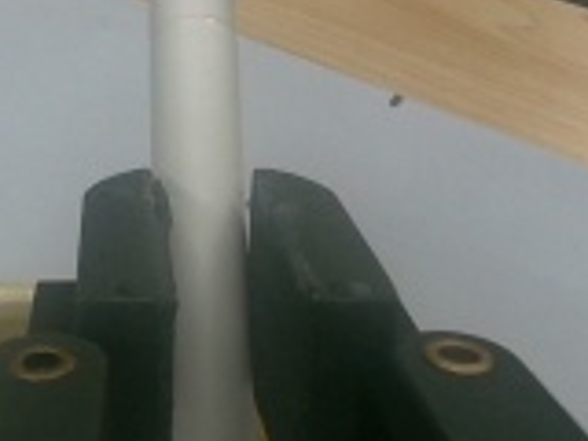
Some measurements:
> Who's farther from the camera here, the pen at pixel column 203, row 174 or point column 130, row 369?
the pen at pixel column 203, row 174
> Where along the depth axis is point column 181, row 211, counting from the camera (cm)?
9.9 centimetres
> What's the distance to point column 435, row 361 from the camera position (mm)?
76 millimetres
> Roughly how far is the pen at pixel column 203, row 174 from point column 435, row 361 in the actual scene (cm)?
3.9 centimetres
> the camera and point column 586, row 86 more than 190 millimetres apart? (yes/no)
yes
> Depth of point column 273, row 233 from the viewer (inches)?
3.6 inches
